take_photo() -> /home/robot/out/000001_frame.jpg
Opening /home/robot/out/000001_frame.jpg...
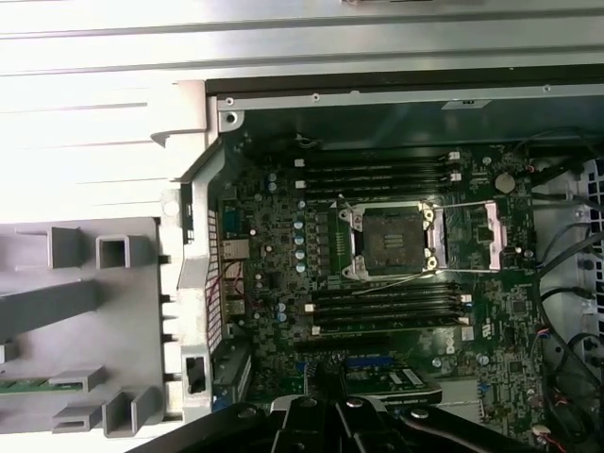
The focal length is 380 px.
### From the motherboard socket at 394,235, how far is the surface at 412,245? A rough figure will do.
Around 0.02 m

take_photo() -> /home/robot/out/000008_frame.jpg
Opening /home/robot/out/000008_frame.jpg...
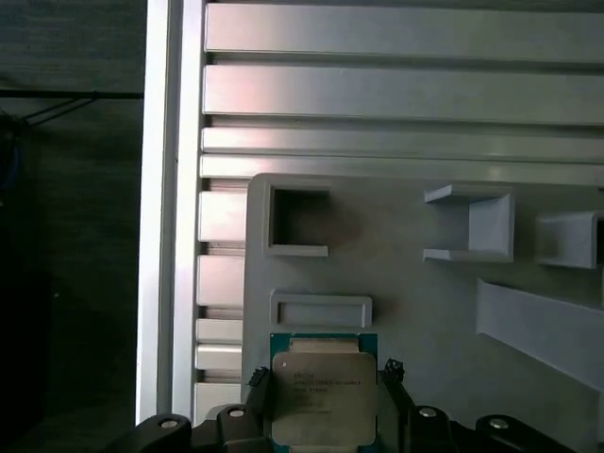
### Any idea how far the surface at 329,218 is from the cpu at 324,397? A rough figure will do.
Around 0.11 m

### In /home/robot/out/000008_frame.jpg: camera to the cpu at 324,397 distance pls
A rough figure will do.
Around 0.15 m

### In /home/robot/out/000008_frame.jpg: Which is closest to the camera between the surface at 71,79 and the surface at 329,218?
The surface at 329,218

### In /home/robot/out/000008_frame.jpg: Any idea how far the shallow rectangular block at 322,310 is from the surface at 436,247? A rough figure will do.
Around 0.08 m

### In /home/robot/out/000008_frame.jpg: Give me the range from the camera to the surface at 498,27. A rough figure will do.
Around 0.23 m

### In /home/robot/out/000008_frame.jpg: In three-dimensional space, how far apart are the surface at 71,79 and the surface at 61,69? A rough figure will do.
Around 0.04 m

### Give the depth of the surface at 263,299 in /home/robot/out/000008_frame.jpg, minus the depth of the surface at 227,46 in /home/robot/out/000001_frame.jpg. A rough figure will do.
-0.16 m

